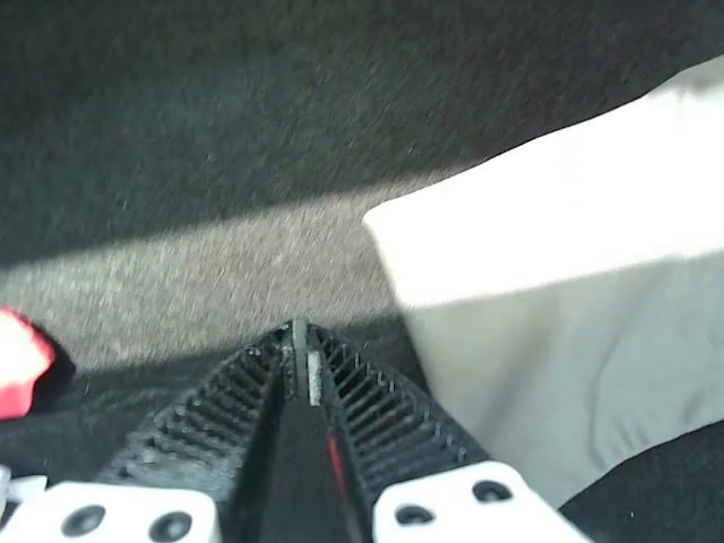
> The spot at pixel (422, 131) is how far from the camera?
roughly 21.8 centimeters
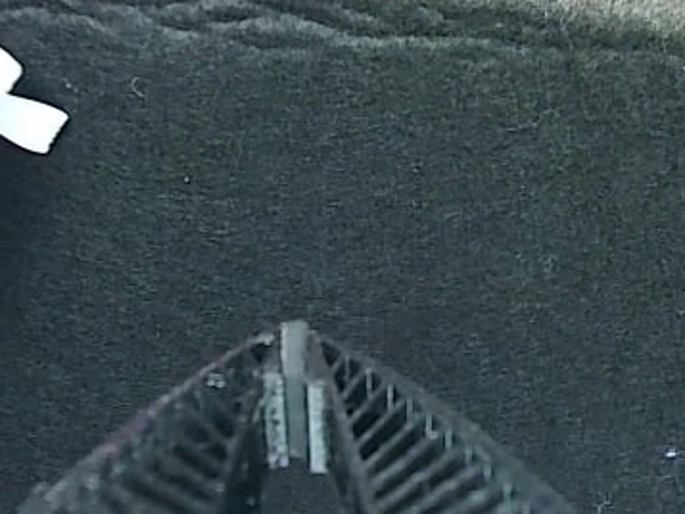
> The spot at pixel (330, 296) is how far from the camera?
roughly 24.8 centimeters
